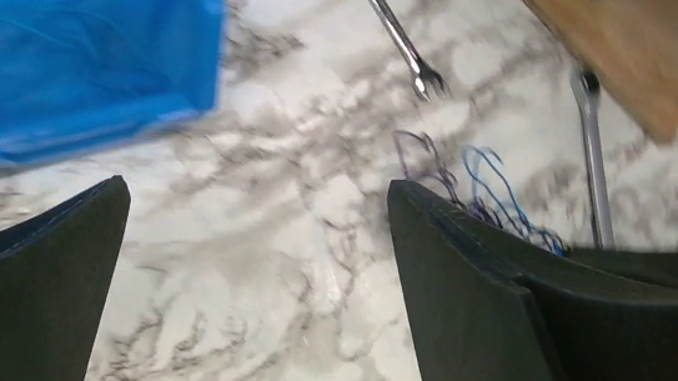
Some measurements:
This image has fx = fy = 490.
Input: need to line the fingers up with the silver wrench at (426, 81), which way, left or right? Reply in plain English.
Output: Relative to the end effector, the silver wrench at (426, 81) falls on the right.
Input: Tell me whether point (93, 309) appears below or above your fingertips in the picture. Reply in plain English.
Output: Point (93, 309) appears below the fingertips in the picture.
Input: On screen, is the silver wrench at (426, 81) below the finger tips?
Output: No.
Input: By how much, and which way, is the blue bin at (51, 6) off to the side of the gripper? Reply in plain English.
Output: Taken left-right from the claw, the blue bin at (51, 6) is located 0.137 m left.
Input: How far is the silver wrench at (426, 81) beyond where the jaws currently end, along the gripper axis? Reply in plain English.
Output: The approach-axis offset between the TCP and the silver wrench at (426, 81) is 0.216 m.
